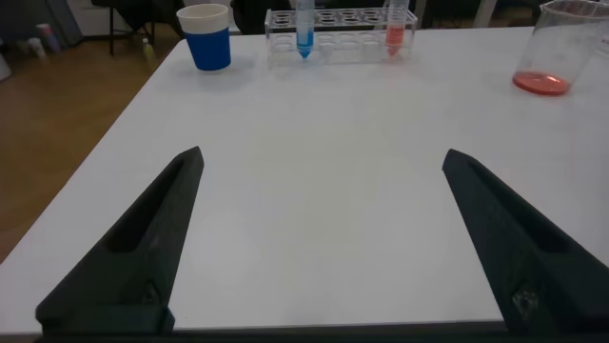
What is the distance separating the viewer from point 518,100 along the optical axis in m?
0.422

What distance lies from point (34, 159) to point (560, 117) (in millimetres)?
1988

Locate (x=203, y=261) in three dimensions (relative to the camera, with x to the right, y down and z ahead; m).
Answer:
(-0.078, 0.074, 0.250)

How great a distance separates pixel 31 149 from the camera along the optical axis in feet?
5.166

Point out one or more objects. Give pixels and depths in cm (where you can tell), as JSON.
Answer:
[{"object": "blue tube", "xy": [304, 23], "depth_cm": 47.3}, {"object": "beaker", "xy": [563, 48]}]

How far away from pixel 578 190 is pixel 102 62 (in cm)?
288.9

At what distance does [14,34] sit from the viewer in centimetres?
252.3

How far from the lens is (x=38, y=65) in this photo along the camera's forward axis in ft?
7.821

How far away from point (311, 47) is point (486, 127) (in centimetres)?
28.8

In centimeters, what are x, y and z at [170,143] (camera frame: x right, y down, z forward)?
(-15.5, -3.3, 36.9)

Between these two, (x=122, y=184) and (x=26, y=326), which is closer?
(x=26, y=326)

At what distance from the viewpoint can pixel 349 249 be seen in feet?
0.834

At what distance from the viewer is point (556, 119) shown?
0.385 m

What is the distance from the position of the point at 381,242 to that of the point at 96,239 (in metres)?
0.248

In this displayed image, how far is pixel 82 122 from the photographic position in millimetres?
1748

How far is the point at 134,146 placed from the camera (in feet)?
1.202

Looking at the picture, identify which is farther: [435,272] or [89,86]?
[89,86]

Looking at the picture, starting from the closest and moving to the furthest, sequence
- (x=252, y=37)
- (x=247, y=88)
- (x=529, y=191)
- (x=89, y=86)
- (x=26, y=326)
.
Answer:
(x=26, y=326) → (x=529, y=191) → (x=247, y=88) → (x=252, y=37) → (x=89, y=86)
